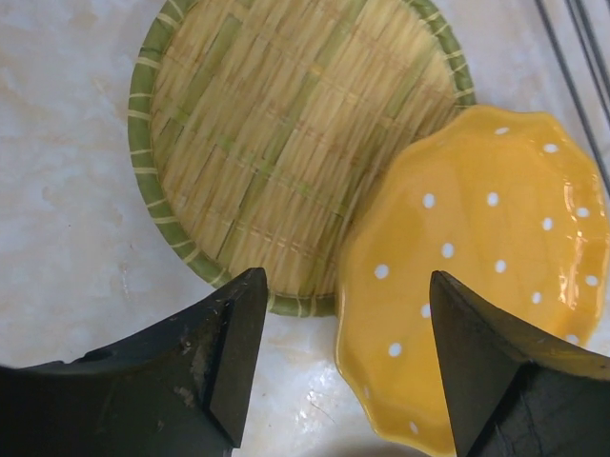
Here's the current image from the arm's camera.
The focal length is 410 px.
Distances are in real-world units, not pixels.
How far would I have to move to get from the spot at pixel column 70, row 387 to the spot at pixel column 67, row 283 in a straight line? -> 18.2 centimetres
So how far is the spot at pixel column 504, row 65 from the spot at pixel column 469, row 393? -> 22.0 centimetres
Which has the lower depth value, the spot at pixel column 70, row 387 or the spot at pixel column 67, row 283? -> the spot at pixel column 70, row 387
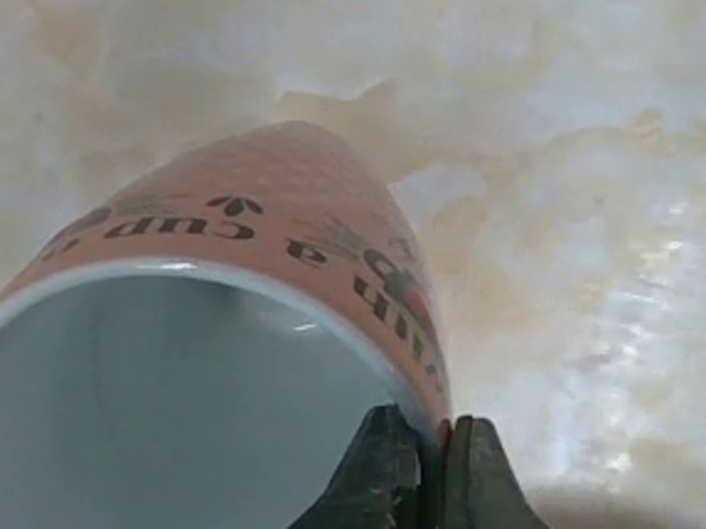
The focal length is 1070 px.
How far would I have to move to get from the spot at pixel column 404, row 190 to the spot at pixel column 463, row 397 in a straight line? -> 6.0 centimetres
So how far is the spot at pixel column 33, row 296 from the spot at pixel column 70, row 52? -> 15.8 centimetres
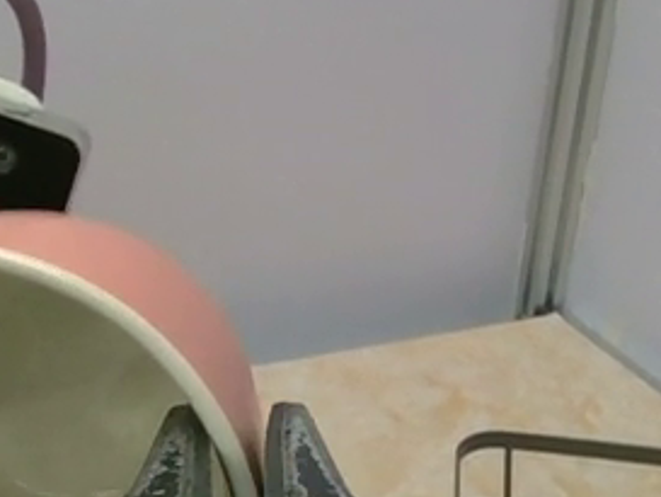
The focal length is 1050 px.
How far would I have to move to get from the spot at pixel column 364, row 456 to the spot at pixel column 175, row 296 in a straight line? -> 56.2 centimetres
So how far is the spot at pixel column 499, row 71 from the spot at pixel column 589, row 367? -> 24.2 centimetres
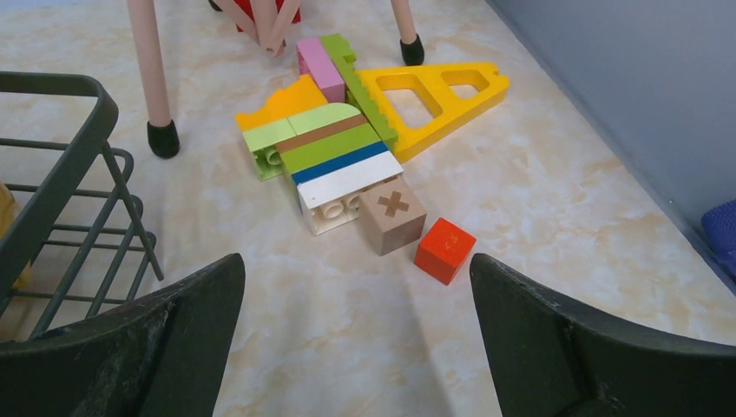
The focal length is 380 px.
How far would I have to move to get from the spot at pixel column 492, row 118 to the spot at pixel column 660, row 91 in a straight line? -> 12.9 centimetres
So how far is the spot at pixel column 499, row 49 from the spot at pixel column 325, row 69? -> 18.2 centimetres
